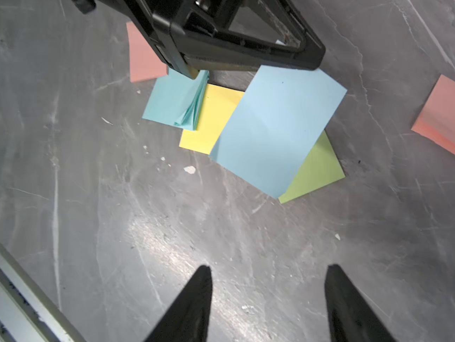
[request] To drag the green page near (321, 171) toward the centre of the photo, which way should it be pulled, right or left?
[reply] left
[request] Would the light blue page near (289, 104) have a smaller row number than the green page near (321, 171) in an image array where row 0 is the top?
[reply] yes
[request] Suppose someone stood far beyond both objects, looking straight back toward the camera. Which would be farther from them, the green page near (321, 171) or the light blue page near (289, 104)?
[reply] the light blue page
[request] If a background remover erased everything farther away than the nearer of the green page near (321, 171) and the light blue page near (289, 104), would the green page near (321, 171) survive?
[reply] no
